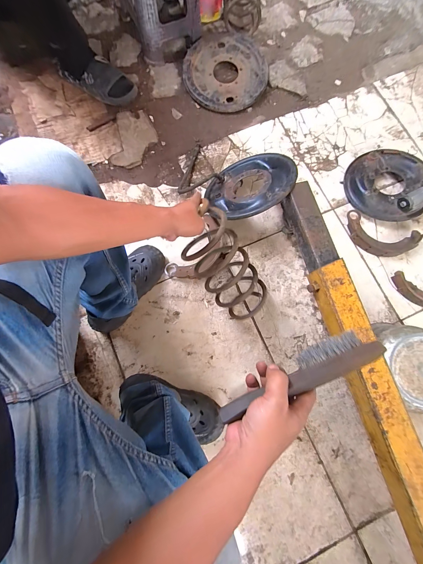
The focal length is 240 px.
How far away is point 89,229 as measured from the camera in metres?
0.315

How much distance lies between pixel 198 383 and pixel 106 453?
38.8cm

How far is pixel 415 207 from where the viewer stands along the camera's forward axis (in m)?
0.720

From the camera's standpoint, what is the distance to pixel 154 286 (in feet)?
2.402

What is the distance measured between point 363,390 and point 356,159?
74.2 cm

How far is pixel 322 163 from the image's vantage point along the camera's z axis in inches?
33.03

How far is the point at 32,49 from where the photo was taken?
0.885 metres

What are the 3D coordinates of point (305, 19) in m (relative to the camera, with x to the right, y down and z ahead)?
(0.375, -1.049, 0.984)

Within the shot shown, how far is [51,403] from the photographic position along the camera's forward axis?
31.7 centimetres

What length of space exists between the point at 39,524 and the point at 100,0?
1.591 meters

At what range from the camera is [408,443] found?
48.2cm

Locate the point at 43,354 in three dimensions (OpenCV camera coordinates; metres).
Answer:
(-0.232, 0.101, 0.332)

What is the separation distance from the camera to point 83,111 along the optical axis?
0.863m

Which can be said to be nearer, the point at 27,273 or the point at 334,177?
the point at 27,273

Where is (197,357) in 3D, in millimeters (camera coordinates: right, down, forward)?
(-39, 220, 685)

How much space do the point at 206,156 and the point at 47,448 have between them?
868mm

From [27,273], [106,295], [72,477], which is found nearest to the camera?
[72,477]

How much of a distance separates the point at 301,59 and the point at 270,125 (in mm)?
298

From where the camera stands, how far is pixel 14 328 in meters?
0.324

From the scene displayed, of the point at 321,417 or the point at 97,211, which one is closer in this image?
the point at 97,211

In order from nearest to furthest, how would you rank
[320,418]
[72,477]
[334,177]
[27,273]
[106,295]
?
[72,477]
[27,273]
[106,295]
[320,418]
[334,177]

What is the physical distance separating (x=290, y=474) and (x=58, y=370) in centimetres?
63.8

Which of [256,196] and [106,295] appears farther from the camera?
[256,196]
